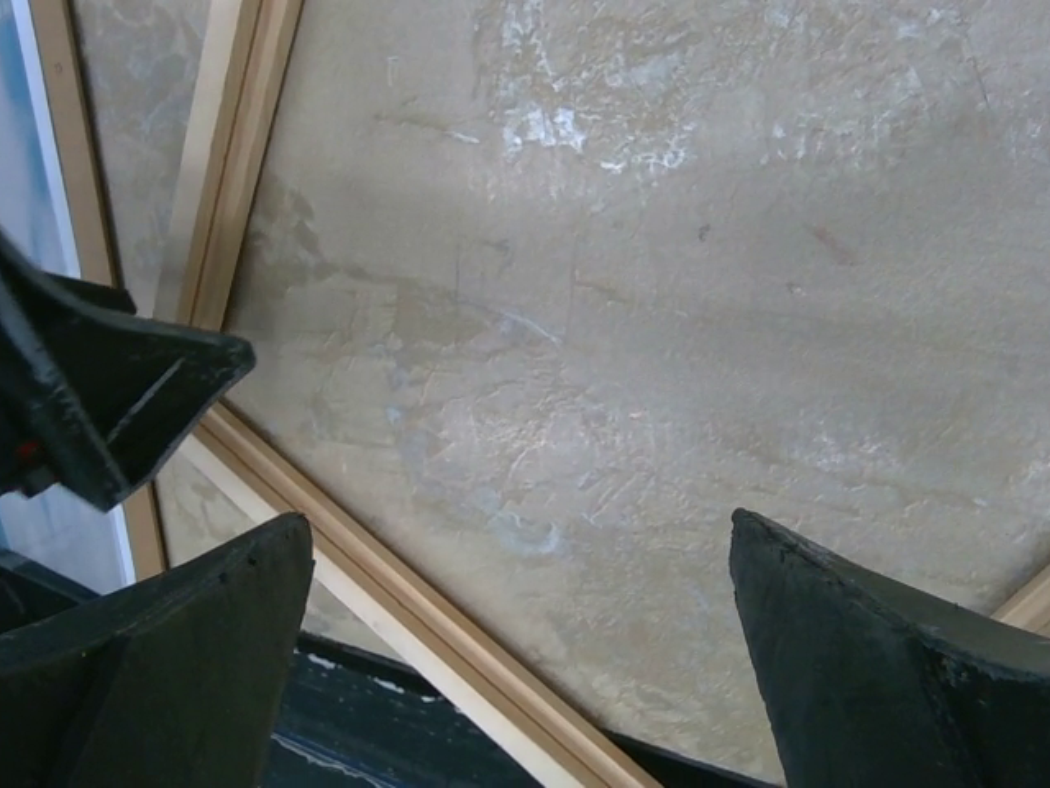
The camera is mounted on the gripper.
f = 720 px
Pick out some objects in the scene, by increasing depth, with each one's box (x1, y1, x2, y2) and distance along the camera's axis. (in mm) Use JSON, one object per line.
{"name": "wooden strip", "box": [187, 0, 302, 330], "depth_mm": 291}
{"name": "wooden strip", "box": [185, 405, 656, 786], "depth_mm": 295}
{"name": "wooden strip", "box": [151, 0, 261, 325], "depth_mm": 312}
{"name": "wooden strip", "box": [28, 0, 166, 581], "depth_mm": 407}

